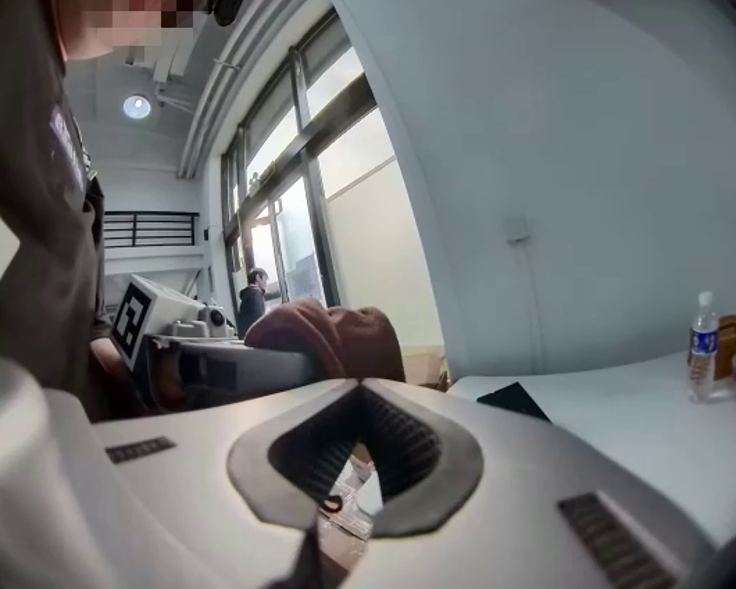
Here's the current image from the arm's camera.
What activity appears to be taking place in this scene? A person appears to be using gripper devices to handle items.
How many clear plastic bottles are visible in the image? There is one clear plastic bottle visible.
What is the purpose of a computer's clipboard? It temporarily stores copied or cut data so that it can be pasted elsewhere.
From this vantage point, how far off is the spot at pixel (192,361)? Answer in a sentence. The camera depth at the spot at pixel (192,361) is 11.4cm.
Find out if the spot at pixel (308,338) is farther than 10cm from the camera Yes.
Where along the depth axis is the spot at pixel (282,161), counting from the camera? Answer in a sentence. The camera sees the spot at pixel (282,161) at a depth of 174.4cm.
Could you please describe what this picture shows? The picture shows a wide-angle view from a gripper in a bright room with tall windows, with a person in dark clothing close by on the left, another person in the background, and a white table holding a clear plastic bottle on the right.
How much more distant than the spot at pixel (170,322) is the point at pixel (514,400)? Answer in a sentence. With the spot at pixel (170,322) set to zero depth, the point at pixel (514,400) sits at 27.3cm.
